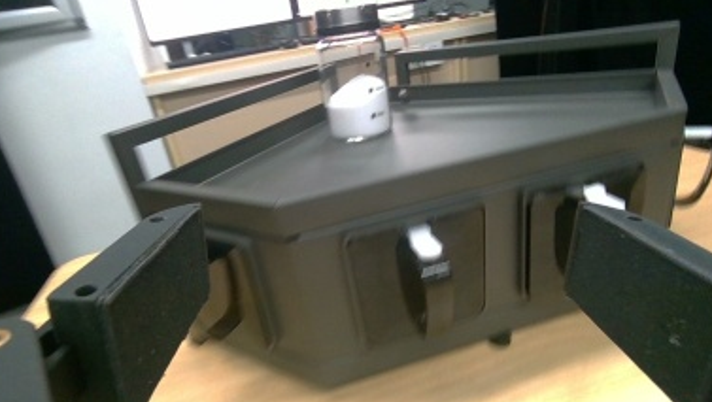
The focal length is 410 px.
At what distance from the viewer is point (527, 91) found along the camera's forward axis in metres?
0.335

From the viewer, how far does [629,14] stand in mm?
1325

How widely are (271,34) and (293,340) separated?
1.656 m

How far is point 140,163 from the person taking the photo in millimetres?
227

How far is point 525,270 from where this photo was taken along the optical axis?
0.743 feet

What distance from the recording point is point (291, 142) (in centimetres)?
32.4

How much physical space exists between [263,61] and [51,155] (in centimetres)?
74.5

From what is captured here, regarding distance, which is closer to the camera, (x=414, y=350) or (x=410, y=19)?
(x=414, y=350)

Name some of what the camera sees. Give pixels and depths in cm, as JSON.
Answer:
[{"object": "rack", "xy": [395, 204], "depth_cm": 19.0}]

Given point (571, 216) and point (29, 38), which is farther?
point (29, 38)

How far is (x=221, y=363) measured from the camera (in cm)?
27.1

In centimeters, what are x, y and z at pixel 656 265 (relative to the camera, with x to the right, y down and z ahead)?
(5.4, 1.2, 7.6)

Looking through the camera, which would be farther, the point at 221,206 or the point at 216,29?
the point at 216,29

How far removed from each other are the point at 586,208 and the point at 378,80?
227 mm

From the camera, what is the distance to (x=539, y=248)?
22.0cm

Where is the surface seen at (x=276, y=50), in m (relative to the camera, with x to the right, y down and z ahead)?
(-0.302, -0.574, 1.541)

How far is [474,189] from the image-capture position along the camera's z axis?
7.81 inches

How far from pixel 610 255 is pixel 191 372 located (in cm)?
26.1
